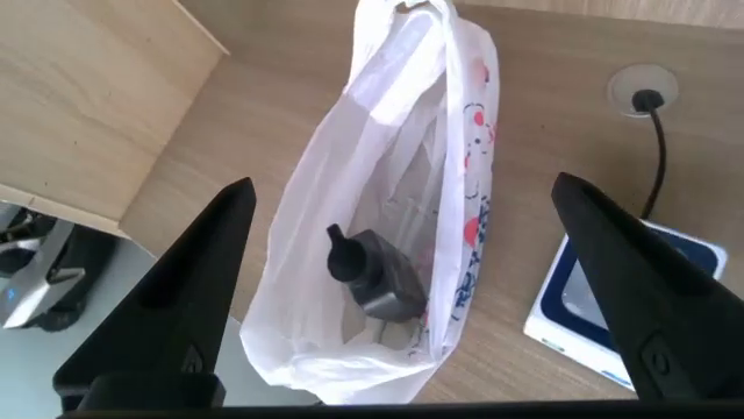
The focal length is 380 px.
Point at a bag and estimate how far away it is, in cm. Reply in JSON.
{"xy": [385, 151], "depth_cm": 42.6}
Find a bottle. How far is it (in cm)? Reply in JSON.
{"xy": [377, 274], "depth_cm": 27.7}
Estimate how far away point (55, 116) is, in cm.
47.8
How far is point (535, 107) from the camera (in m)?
0.399
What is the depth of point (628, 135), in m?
0.353
